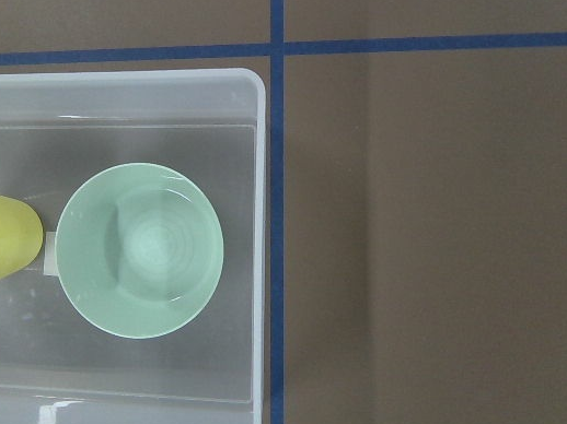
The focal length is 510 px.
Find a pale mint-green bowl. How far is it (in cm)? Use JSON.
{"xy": [140, 245], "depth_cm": 39.8}
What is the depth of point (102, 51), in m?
0.409
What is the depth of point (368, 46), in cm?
38.0
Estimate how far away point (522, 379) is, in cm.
35.9
